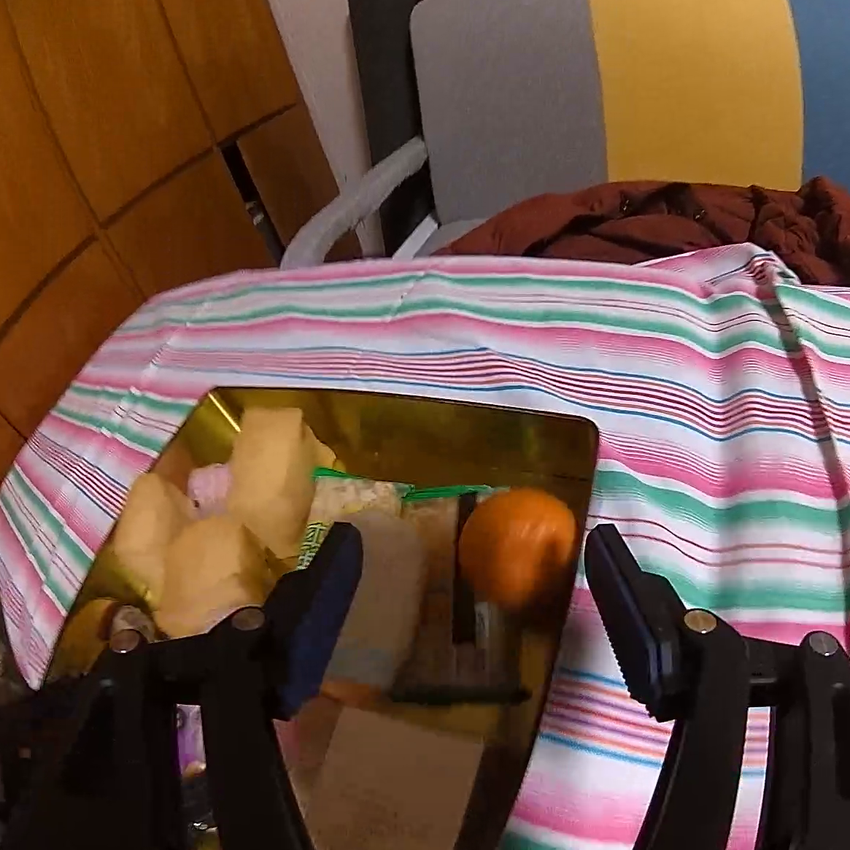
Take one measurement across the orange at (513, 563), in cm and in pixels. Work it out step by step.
Actual span ≈ 4.7 cm
Endpoints: (504, 610), (530, 487)
Span in the image = sqrt((530 - 504)^2 + (610 - 487)^2) = 126 px
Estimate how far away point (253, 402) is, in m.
0.28
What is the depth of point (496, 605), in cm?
17.0
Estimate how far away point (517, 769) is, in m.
0.10
